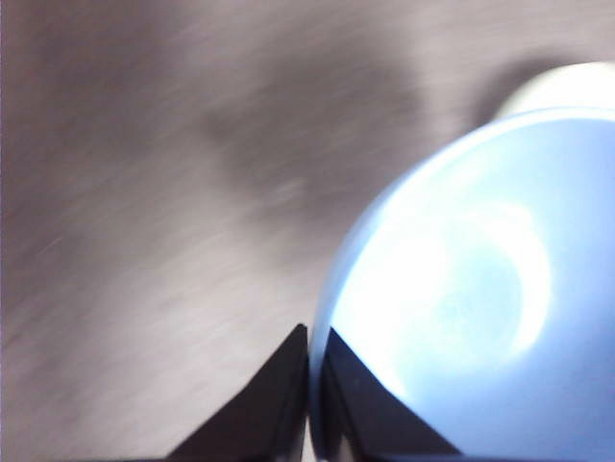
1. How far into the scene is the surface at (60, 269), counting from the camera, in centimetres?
21.1 cm, roughly.
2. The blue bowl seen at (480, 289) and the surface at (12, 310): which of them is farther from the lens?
I think the surface at (12, 310).
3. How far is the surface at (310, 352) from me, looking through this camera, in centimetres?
That's 10.1 cm.
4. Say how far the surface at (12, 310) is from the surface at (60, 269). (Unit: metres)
I get 0.027 m.
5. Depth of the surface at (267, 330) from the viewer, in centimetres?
It's 24.6 cm away.
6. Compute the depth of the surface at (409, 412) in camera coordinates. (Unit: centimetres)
About 7.7 cm.
